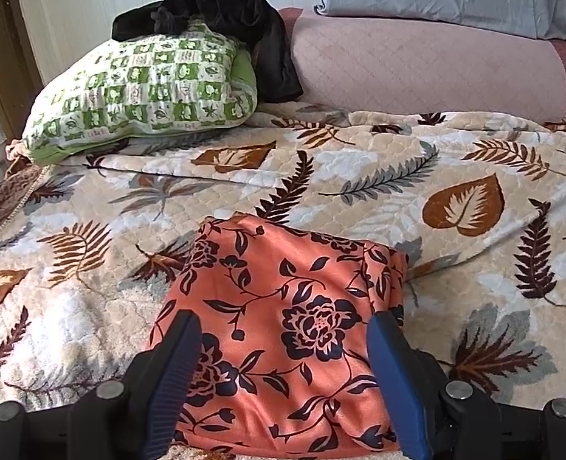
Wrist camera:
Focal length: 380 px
Does the green checked pillow at (146, 92) lie beyond 330 mm of the camera? -> Yes
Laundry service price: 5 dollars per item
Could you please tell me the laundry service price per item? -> 5 dollars
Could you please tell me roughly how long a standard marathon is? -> A standard marathon is about 42.2 kilometres long.
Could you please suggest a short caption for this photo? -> Folded floral fabric on a bed
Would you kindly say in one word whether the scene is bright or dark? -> Bright
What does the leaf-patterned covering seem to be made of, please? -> It seems to be made of a soft, plush fabric.
